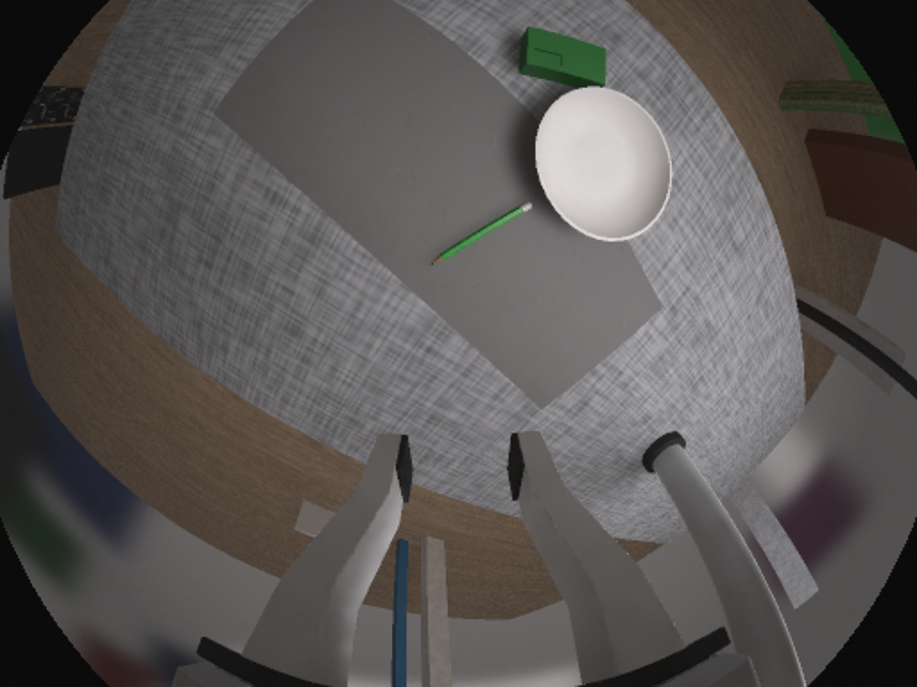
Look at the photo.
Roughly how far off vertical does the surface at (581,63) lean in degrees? 90°
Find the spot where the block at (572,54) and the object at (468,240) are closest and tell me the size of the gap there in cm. 12.7 centimetres
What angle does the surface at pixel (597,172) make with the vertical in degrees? 90°
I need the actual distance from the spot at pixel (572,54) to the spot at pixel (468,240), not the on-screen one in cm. 20.7 centimetres
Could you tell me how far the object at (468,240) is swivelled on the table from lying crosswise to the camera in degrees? 32°
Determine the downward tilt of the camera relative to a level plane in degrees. 63°
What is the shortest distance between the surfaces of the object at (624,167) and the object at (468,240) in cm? 2.2 centimetres
